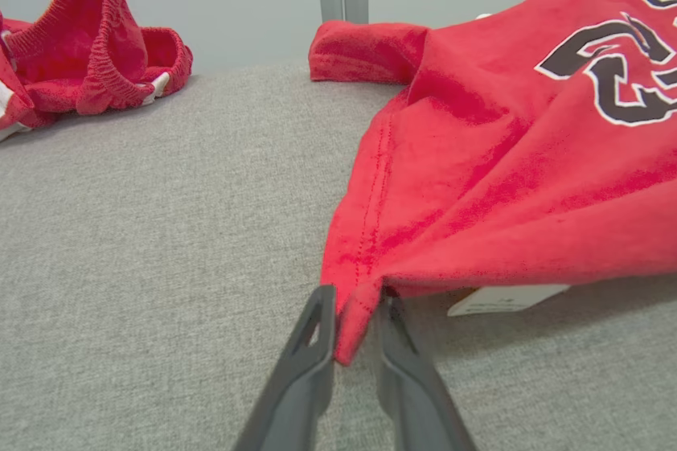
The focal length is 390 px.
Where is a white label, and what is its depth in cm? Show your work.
Location: (501, 298)
Opposite edges: (457, 302), (555, 294)
Apparent size = √((555 - 457)² + (302 - 294)²) = 98 px
Physical size ≈ 3.6 cm
Depth = focal length · physical size / apparent size = 390 · 3.6 / 98 = 14.3 cm
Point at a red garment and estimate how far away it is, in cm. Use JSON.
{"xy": [562, 166], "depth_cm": 16.7}
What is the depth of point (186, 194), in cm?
20.1
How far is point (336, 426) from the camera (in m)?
0.122
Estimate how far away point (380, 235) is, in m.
0.150
